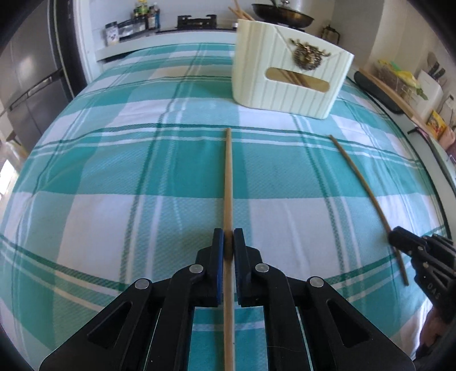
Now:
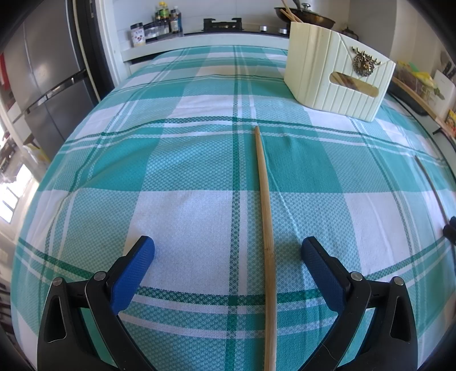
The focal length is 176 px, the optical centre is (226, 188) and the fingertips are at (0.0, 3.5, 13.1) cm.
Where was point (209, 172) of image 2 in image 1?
[123, 178]
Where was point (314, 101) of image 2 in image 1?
[250, 100]
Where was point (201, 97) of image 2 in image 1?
[141, 103]
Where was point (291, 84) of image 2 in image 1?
[232, 83]
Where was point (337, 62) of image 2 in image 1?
[273, 57]
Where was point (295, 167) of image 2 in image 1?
[199, 172]
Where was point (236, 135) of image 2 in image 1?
[154, 142]
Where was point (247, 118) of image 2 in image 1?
[171, 123]
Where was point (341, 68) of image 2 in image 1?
[278, 63]
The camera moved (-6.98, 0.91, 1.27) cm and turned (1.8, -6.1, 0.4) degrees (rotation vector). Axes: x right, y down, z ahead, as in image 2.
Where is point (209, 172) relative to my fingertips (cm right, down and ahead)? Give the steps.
Match in image 1: (123, 178)
Lens distortion: too large to triangulate
Depth ≈ 14.6 cm
Right of the camera = (x - centre x) * depth / focal length = (209 - 226) * 14.6 / 176 = -1.4 cm
Down from the camera = (y - centre y) * depth / focal length = (172 - 188) * 14.6 / 176 = -1.3 cm
From the fingertips = (right, down, depth) - fingertips = (-1.4, -1.3, 14.6) - (0.0, 3.5, 13.1) = (-1.4, -4.8, 1.5) cm
Between the fingers? no
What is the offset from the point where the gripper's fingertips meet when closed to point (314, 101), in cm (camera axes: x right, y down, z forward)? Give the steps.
Match in image 1: (250, 100)
Lens distortion: too large to triangulate
Depth ≈ 20.6 cm
Right of the camera ≈ 12.6 cm
Down from the camera ≈ -12.5 cm
From the fingertips = (right, down, depth) - fingertips = (12.6, -12.5, 20.6) - (0.0, 3.5, 13.1) = (12.6, -16.0, 7.5) cm
Between the fingers? no
